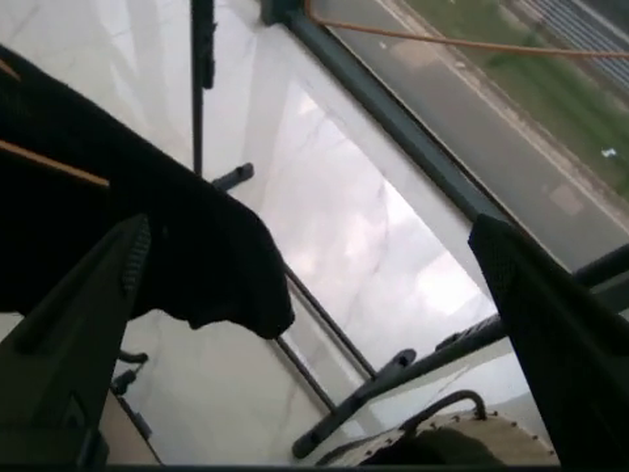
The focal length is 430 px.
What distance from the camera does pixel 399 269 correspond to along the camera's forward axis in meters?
1.297

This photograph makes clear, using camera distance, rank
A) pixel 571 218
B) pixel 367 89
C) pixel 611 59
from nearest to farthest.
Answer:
pixel 611 59
pixel 571 218
pixel 367 89

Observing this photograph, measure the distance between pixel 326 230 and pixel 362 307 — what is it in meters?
0.255

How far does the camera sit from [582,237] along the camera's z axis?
49.95 inches

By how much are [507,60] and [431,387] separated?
90.9 cm

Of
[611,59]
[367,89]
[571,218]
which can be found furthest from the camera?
[367,89]

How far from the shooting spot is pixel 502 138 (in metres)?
1.312

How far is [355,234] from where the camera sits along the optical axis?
1316 mm

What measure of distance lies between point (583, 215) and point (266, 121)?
3.234 feet

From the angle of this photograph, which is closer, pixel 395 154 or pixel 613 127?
pixel 613 127

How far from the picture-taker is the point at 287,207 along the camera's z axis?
1.302m

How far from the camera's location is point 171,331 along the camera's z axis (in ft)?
3.501

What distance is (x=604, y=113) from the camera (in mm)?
1084

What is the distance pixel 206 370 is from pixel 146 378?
147 millimetres

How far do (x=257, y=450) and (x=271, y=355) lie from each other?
0.225 metres

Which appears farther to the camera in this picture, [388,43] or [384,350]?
[388,43]

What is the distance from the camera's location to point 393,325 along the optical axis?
1215 mm

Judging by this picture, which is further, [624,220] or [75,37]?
[75,37]

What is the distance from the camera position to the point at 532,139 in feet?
4.084

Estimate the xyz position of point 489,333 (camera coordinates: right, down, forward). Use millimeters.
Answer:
(233, 131, 590)

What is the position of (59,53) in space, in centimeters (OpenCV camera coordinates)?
(-87.9, -63.2, 137.4)

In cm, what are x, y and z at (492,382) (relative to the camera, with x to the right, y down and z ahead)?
(48.6, 40.3, 121.0)

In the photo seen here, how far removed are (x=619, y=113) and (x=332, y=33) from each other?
3.234ft
